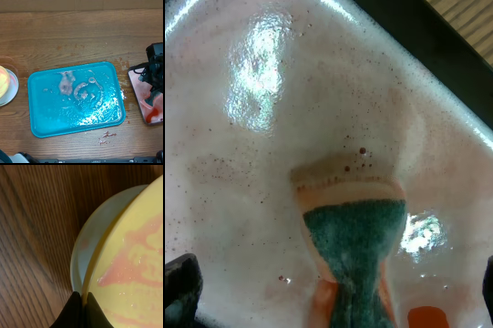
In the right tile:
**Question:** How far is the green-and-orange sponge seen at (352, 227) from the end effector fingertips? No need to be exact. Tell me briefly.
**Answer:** About 3 centimetres straight-line.

